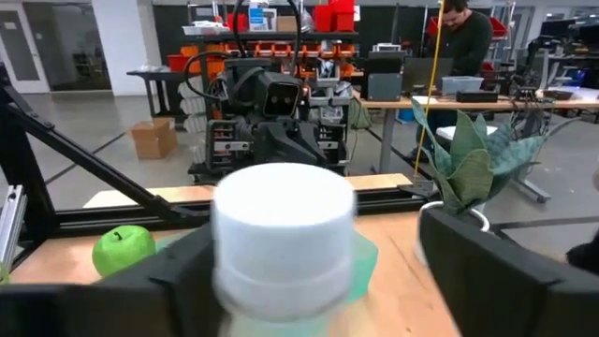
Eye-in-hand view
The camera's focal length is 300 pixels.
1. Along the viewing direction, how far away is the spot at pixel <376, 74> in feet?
~6.7 feet
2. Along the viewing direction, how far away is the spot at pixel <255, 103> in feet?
~1.3 feet
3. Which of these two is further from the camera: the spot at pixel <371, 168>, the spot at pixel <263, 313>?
the spot at pixel <371, 168>
